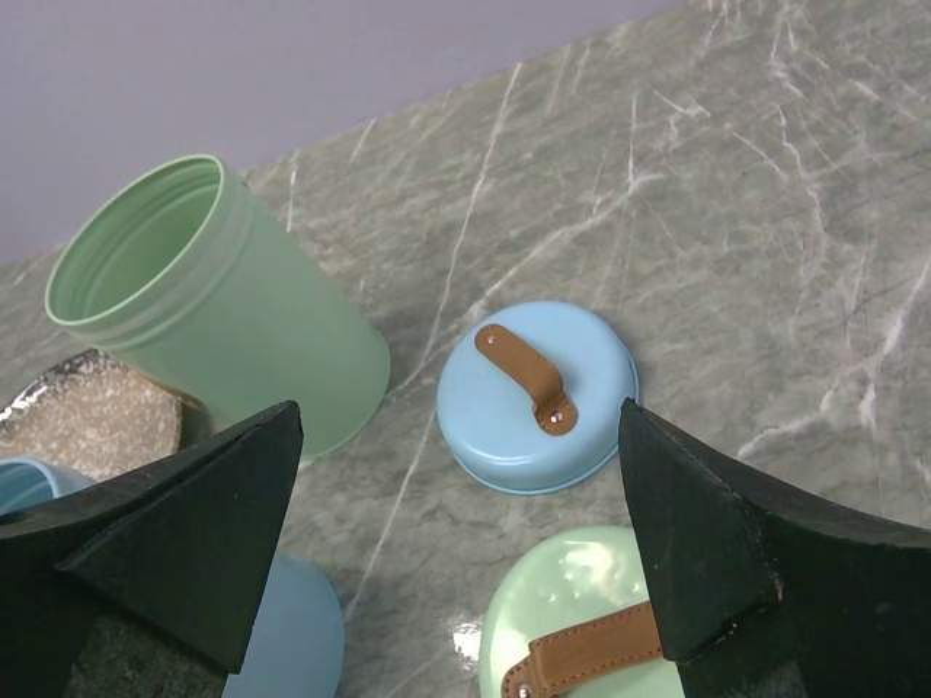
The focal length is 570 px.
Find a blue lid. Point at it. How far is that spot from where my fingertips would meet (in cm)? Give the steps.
Where the fingertips would meet: pixel (456, 417), depth: about 14.9 cm
Blue lid: pixel (489, 428), depth: about 29.2 cm
Forward = object depth - fingertip depth = 29.2 - 14.9 = 14.3 cm
Right of the fingertips: about 1.2 cm
Down from the fingertips: about 2.3 cm
Distance = sqrt(forward^2 + right^2 + down^2) = sqrt(14.3^2 + 1.2^2 + 2.3^2) = 14.5 cm
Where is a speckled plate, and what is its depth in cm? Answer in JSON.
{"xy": [92, 418], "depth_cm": 45.7}
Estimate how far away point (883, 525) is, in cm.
7.1
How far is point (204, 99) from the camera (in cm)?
54.8
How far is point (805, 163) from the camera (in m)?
0.334
